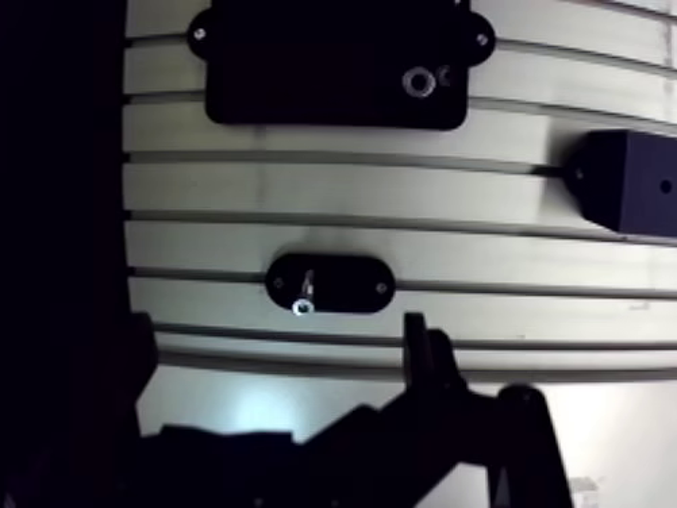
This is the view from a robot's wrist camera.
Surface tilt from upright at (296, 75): 85 degrees
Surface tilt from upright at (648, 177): 88 degrees
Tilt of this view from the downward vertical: 12 degrees
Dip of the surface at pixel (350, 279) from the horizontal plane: 32 degrees
